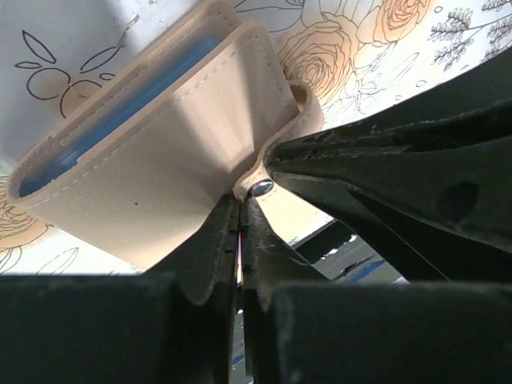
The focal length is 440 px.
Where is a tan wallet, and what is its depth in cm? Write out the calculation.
Location: (133, 199)
Edges: (70, 232), (274, 54)
Apparent size = √((274 - 70)² + (232 - 54)²) = 271 px
True size ≈ 7.5 cm
Distance = focal length · true size / apparent size = 440 · 7.5 / 271 = 12.2 cm
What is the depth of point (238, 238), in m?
0.105
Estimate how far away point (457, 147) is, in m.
0.082
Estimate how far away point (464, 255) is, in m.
0.094
